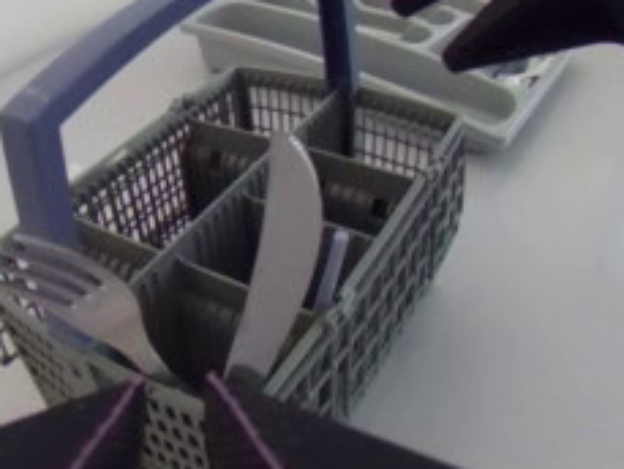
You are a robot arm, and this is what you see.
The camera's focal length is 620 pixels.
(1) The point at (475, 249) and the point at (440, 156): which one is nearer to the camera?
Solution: the point at (440, 156)
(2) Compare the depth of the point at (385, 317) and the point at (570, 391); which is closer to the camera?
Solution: the point at (385, 317)
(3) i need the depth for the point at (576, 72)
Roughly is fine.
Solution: 650 mm
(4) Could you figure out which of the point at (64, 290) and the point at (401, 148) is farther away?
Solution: the point at (401, 148)
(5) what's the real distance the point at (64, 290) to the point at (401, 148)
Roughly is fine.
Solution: 232 mm
